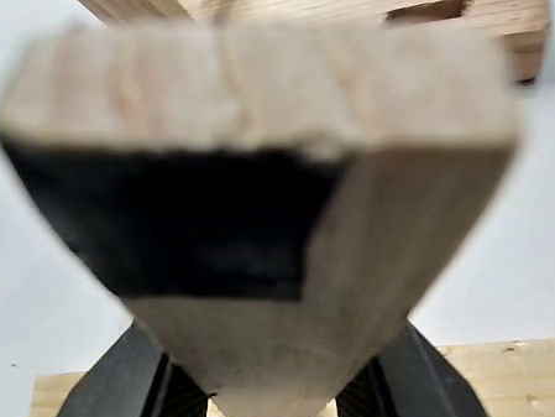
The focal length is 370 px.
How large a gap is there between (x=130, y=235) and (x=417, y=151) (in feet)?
0.077

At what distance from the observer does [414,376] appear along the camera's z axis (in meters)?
0.060

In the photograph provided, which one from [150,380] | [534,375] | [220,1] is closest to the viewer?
[150,380]

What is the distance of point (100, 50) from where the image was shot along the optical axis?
0.030 metres

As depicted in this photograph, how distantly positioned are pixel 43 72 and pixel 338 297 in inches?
1.31

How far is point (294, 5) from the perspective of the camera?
0.261 metres

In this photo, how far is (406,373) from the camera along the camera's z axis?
61mm

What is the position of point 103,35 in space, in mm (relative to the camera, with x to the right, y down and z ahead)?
(-14, -14, 31)

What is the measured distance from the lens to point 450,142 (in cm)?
2.7

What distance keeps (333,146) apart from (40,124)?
0.020m

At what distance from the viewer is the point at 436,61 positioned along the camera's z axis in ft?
0.102

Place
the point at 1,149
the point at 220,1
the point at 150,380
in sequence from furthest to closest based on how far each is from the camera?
the point at 220,1, the point at 150,380, the point at 1,149

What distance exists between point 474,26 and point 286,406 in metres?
0.196

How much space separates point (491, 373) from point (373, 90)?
0.383 feet

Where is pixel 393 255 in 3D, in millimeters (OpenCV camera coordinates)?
(11, 4, 35)

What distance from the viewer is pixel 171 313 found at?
0.042 metres

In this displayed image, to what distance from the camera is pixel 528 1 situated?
0.627ft

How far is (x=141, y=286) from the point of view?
0.123 ft

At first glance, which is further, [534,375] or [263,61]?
[534,375]

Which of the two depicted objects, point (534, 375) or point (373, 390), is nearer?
point (373, 390)

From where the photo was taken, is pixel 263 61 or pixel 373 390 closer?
pixel 263 61

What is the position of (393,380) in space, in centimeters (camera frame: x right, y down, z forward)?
(1.9, 2.8, 5.9)
